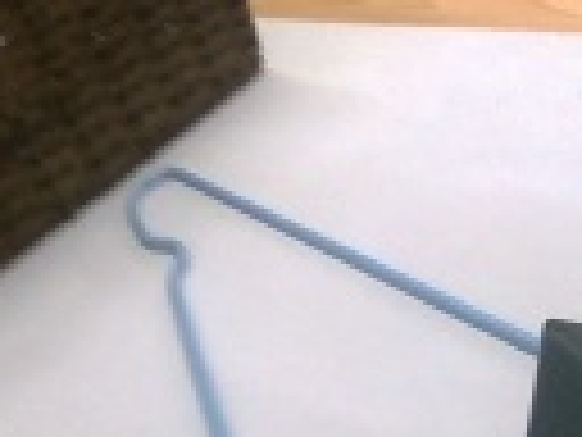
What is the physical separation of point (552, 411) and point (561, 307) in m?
0.229

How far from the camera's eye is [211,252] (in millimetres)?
396

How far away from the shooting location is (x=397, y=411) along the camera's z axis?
0.300 m

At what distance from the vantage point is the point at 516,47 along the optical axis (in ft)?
1.528

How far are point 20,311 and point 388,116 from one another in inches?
7.04

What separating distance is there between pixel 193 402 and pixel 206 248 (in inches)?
3.50

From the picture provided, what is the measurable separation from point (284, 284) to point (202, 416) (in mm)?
67

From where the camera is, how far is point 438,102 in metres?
0.443

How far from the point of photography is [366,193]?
401 millimetres

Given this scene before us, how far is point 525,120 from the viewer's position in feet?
1.359

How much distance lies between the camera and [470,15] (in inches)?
21.45

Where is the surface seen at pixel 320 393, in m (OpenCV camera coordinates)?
(0.009, 0.056, 0.314)

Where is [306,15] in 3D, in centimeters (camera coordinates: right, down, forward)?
(0.6, -11.6, 59.9)

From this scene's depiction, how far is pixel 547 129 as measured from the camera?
0.404 metres

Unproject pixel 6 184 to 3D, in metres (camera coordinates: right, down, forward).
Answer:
(-0.123, -0.015, 0.418)

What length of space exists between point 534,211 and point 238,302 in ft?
0.353

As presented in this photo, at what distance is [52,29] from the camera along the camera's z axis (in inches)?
16.37

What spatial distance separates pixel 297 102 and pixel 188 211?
8.8cm
